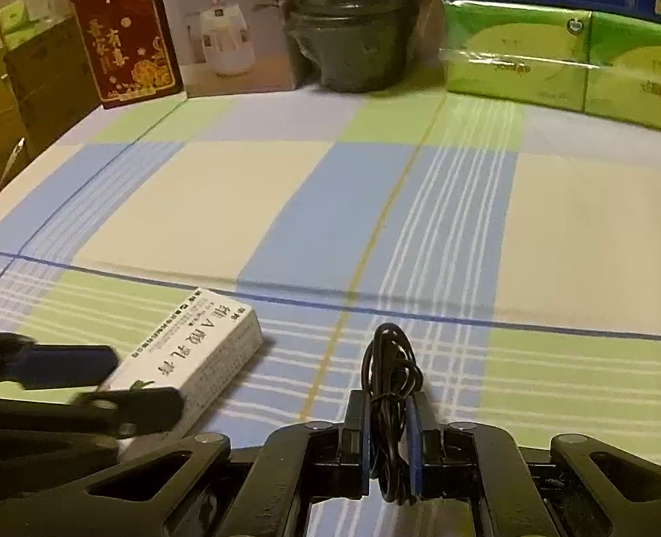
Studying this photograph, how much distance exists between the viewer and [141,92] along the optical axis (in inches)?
20.88

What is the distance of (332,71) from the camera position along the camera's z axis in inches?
17.49

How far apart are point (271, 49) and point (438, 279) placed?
321 mm

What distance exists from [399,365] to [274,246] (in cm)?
16.0

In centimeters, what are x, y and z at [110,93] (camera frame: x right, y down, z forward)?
(-26.5, -20.6, 53.1)

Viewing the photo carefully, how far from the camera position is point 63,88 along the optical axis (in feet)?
3.508

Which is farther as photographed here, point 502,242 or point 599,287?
point 502,242

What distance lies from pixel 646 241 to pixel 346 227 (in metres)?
0.183

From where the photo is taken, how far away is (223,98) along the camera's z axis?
50.1 centimetres

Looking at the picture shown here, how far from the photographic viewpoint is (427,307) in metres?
0.246

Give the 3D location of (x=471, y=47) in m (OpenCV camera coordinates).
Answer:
(0.117, -0.191, 0.390)

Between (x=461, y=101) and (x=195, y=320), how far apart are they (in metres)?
0.311

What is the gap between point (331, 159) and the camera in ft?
1.210

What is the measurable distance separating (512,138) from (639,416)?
0.806 ft

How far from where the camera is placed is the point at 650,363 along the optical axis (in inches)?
7.66

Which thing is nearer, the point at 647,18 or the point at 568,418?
the point at 568,418

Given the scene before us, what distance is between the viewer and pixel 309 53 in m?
0.434

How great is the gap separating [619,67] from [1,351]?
44.2 centimetres

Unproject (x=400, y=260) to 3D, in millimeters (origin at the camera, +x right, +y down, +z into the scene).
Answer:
(38, -5, 274)

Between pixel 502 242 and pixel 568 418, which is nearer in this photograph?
pixel 568 418

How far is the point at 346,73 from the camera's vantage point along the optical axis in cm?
44.0

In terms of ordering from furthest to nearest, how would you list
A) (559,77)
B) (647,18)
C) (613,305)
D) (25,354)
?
1. (559,77)
2. (647,18)
3. (613,305)
4. (25,354)

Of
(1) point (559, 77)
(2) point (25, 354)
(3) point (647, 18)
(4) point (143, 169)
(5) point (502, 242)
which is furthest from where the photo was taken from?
(4) point (143, 169)
